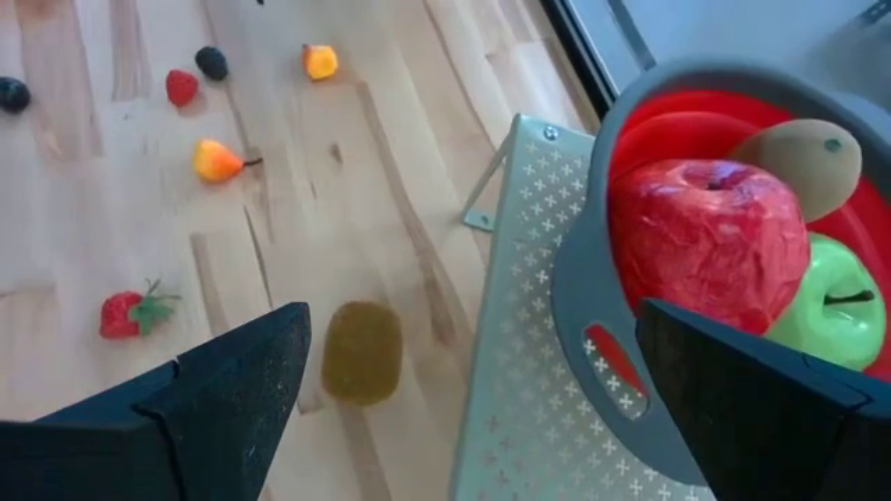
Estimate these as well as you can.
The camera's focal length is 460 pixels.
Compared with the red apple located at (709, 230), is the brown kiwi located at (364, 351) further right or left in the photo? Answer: Left
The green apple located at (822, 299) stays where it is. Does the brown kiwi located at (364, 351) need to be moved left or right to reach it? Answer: Right
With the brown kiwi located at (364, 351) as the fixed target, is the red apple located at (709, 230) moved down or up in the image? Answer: Down
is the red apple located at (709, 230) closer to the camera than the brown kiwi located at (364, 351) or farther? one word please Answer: Closer
